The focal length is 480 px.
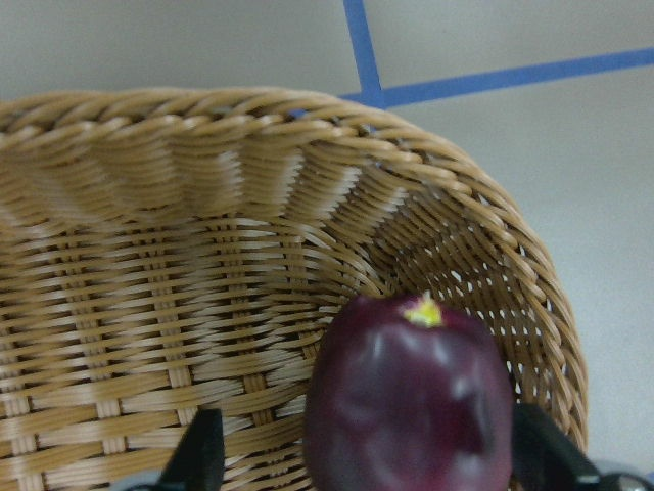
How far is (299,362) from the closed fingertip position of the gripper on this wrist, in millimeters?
58

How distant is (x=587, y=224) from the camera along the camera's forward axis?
0.261m

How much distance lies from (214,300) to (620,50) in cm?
25.9

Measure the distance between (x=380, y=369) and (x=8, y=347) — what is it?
0.148m

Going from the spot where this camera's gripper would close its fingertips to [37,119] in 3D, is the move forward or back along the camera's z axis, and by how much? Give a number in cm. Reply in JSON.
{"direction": "back", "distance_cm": 2.1}

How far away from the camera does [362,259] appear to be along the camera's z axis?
0.223 meters

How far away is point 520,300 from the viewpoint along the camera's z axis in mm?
183

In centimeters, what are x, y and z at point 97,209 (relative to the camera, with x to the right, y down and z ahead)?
(-9.0, -1.4, 18.5)

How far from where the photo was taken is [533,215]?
25.5 cm

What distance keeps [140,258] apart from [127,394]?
0.185 feet

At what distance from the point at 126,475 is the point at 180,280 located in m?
0.083

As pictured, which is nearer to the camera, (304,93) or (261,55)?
(304,93)

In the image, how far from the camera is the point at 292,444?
0.695ft

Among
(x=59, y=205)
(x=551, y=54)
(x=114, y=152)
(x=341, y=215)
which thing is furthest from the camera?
(x=551, y=54)

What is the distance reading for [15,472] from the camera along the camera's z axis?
0.187 metres

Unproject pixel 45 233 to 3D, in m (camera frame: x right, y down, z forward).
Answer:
(-0.113, -0.005, 0.189)

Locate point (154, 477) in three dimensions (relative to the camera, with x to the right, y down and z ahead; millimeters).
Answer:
(-73, 97, 199)

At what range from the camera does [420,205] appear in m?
0.186

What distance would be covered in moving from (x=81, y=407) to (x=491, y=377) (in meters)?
0.161

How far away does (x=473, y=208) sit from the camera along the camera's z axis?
0.170 metres

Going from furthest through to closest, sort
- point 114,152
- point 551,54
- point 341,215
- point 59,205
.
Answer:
point 551,54
point 341,215
point 59,205
point 114,152

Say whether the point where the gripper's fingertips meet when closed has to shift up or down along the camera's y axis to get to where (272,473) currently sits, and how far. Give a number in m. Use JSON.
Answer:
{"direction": "down", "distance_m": 0.043}

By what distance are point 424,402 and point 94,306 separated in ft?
0.446

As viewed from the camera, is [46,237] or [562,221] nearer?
[46,237]

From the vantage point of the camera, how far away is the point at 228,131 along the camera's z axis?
154 millimetres

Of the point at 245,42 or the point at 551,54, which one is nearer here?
the point at 245,42

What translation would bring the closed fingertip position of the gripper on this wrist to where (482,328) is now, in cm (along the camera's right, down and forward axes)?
(4.7, -2.6, 2.3)
